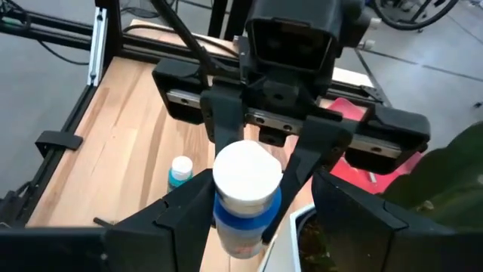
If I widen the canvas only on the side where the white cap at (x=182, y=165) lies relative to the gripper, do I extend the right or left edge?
Left

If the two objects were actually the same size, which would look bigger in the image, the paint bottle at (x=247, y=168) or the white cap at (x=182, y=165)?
The paint bottle

